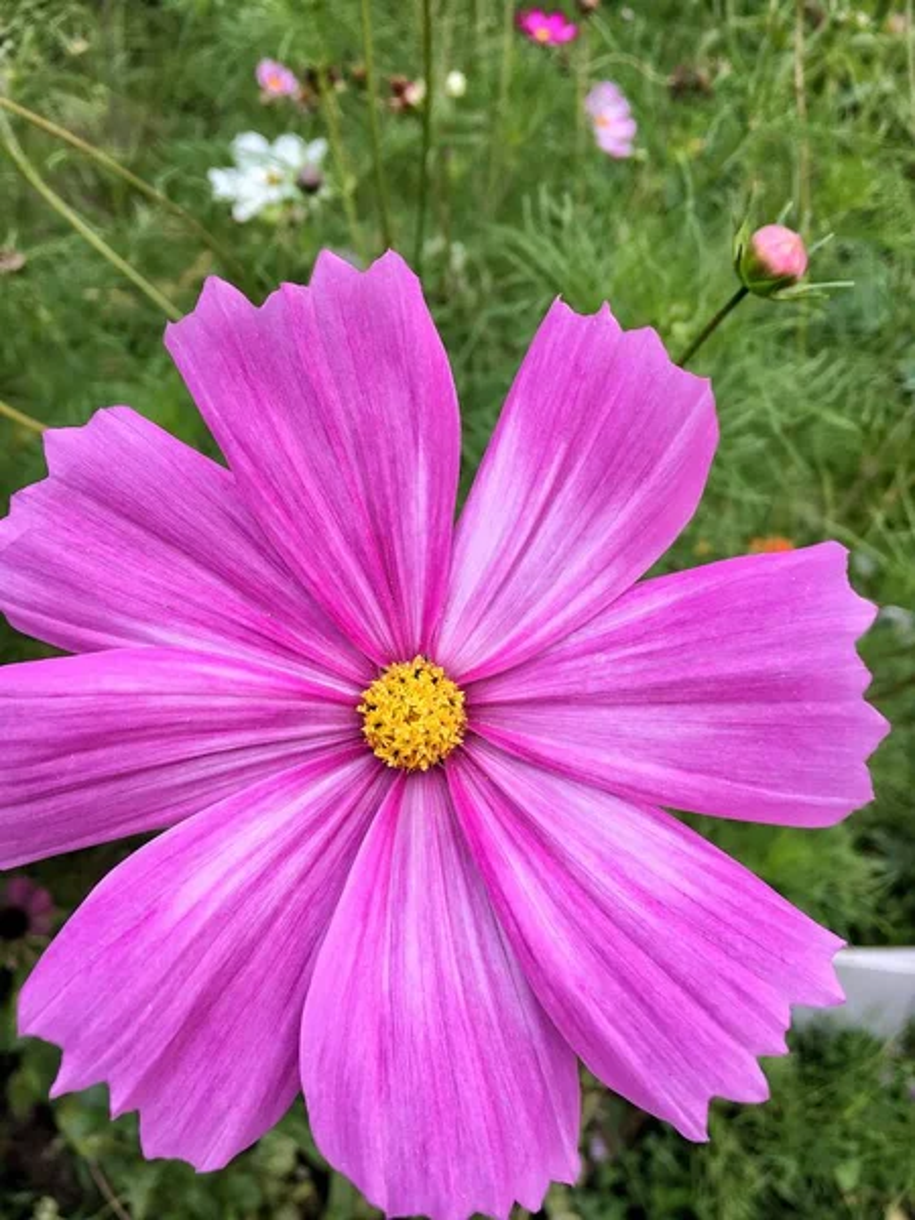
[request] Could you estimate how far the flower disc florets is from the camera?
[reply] About 166 millimeters from the camera.
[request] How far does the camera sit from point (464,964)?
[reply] Approximately 163 millimeters.
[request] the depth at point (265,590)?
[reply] The depth is 167 millimeters.
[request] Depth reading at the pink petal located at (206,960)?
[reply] Around 158 millimeters.
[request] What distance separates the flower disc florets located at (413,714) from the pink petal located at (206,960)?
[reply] Somewhere around 31 millimeters.
